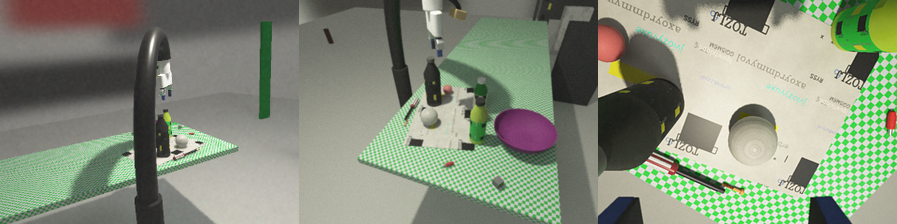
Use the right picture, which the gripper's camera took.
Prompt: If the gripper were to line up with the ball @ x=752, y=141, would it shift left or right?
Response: Right

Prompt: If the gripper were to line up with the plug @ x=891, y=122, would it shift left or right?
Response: Right

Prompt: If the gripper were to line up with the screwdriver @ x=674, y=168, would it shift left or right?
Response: Left

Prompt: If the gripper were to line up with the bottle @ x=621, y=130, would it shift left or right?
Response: Left

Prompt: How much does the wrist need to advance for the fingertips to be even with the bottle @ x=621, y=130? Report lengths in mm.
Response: 90 mm

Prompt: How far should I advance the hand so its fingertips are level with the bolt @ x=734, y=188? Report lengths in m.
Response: 0.257 m

